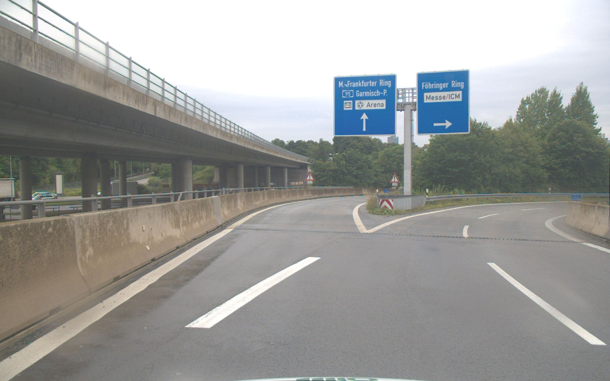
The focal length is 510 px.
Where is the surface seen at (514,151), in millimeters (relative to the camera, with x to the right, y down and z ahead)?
(22180, -3741, 55507)

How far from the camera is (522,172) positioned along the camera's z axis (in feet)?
181

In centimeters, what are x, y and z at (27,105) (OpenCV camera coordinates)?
(-979, -269, 1775)

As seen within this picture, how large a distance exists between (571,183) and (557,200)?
9402mm

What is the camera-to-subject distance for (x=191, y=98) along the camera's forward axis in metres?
29.6

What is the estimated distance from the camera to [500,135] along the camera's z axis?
53.9 meters

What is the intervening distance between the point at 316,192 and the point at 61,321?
52.2 metres

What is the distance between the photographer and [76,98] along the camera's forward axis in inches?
663

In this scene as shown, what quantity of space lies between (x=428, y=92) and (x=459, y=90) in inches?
85.8

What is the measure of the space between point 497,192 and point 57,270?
51.1 metres

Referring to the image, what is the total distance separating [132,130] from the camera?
1136 inches

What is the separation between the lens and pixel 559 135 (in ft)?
197

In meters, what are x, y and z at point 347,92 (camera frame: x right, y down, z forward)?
(2.81, -6.82, 38.79)

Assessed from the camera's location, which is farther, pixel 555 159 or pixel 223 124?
pixel 555 159

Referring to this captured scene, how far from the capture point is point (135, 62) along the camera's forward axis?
766 inches

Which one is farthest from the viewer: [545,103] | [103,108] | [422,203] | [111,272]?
[545,103]

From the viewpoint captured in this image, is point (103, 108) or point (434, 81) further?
point (434, 81)

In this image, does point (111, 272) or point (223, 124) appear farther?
point (223, 124)

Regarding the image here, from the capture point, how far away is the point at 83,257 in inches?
272

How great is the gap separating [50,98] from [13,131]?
7.18ft

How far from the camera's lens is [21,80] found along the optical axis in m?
13.5

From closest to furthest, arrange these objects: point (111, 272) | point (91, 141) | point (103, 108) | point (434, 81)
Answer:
1. point (111, 272)
2. point (103, 108)
3. point (91, 141)
4. point (434, 81)

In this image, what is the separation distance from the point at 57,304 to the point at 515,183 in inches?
2142
